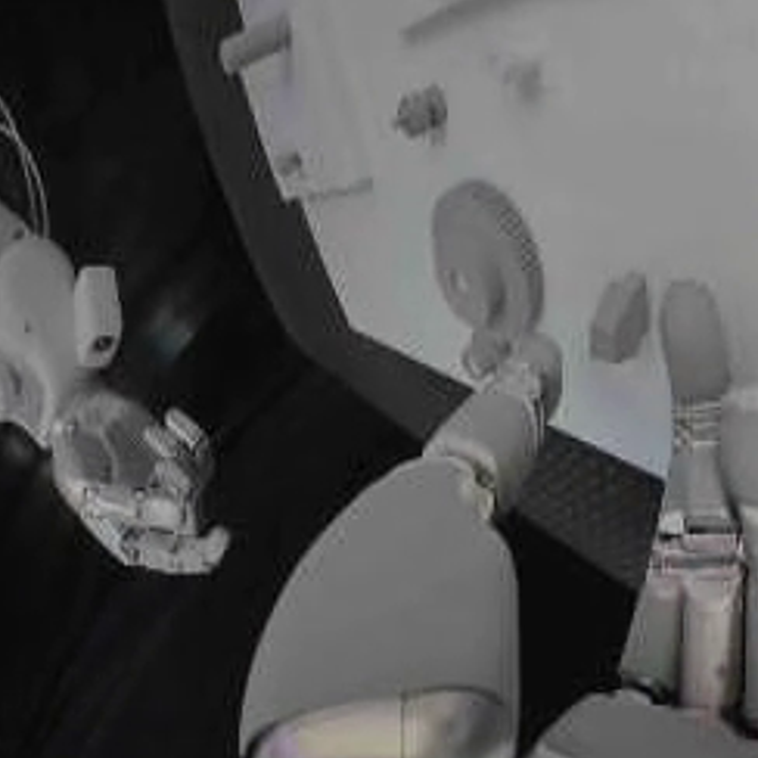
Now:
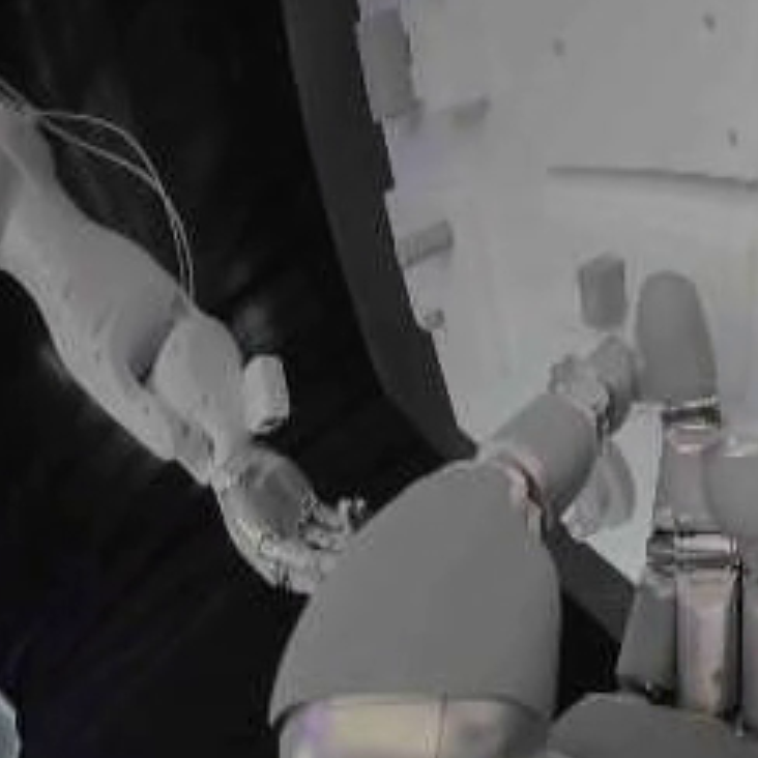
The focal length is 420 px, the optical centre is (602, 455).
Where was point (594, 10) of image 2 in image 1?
out of view
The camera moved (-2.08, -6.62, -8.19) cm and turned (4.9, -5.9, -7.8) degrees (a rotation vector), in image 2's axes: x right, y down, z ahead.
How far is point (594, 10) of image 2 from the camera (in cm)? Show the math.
Match in image 1: out of view, so can't triangulate
Estimated depth ~ 12.1 cm
